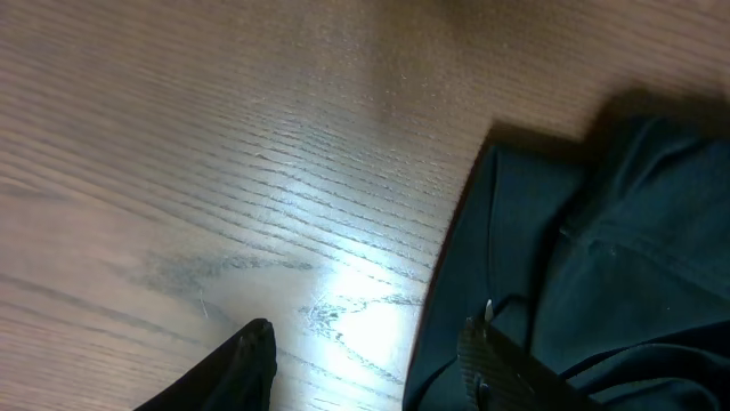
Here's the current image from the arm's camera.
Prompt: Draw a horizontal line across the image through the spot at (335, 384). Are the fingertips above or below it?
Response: above

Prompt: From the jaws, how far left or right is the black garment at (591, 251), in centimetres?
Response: 11.6 centimetres right

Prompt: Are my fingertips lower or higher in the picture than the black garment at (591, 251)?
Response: lower

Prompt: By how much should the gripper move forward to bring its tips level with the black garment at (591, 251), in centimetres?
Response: 9.0 centimetres

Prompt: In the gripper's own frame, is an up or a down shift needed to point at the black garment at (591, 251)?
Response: down

